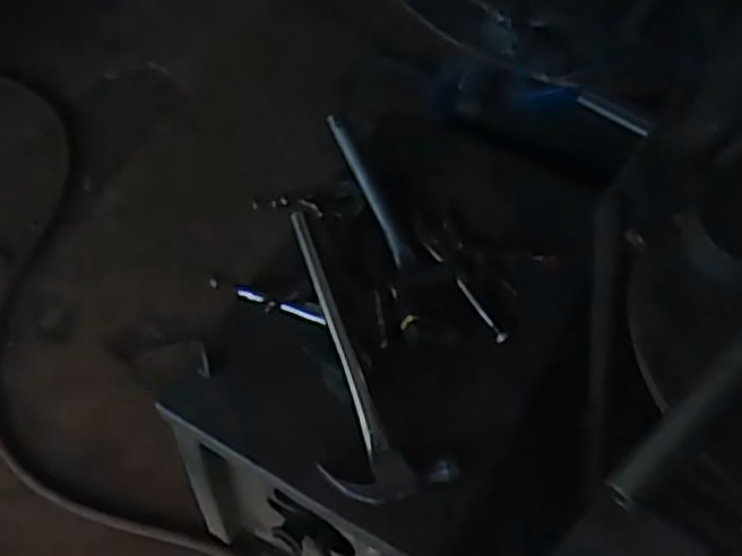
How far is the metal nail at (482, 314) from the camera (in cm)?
86.9
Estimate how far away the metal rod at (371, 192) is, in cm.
91.8
